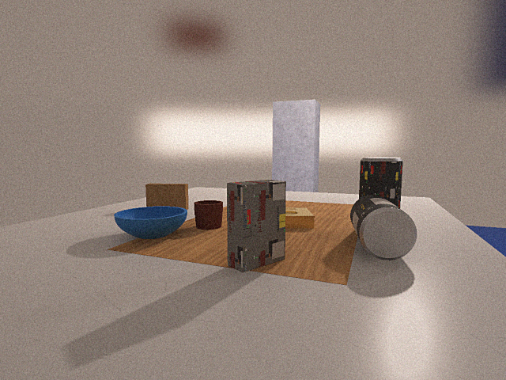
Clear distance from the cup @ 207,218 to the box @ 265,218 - 6.1 inches
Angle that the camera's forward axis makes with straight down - 83°
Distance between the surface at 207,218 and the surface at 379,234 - 10.9 inches
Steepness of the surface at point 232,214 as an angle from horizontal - 90°
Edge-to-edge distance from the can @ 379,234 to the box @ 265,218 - 3.6 inches
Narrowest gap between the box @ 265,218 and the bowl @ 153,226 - 5.2 inches
